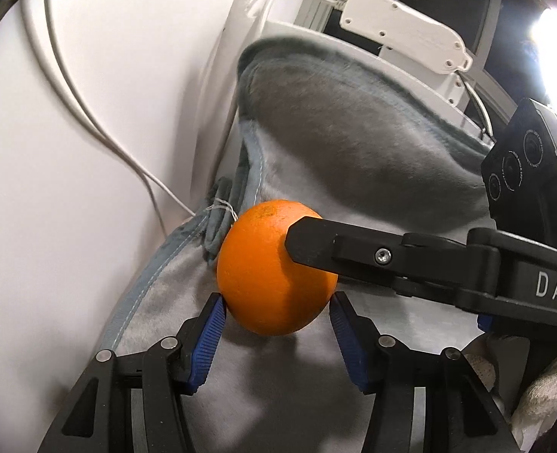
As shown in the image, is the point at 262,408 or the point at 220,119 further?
the point at 220,119

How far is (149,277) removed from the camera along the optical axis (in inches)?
5.62

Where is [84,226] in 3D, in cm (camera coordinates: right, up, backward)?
(-9.0, 0.1, -8.1)

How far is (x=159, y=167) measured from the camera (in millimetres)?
145

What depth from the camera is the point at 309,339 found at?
5.94 inches

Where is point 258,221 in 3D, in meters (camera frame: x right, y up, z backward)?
(-0.009, 0.002, -0.108)

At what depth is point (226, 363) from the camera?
12.1 cm

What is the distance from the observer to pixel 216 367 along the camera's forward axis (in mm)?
117

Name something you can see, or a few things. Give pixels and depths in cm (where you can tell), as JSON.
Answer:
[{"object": "grey towel", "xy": [359, 166], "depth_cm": 17.4}, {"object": "white power strip", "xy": [405, 32]}]

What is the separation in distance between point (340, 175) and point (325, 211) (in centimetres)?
3.1

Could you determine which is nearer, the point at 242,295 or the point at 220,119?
the point at 242,295

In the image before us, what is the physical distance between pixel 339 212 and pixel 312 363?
0.119 m

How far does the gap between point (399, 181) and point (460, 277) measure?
0.509ft

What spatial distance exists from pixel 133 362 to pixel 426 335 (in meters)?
0.239

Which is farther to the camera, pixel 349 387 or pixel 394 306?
pixel 394 306

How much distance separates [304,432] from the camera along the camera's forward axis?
97 mm

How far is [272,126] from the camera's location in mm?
161

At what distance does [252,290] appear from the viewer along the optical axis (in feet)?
0.337
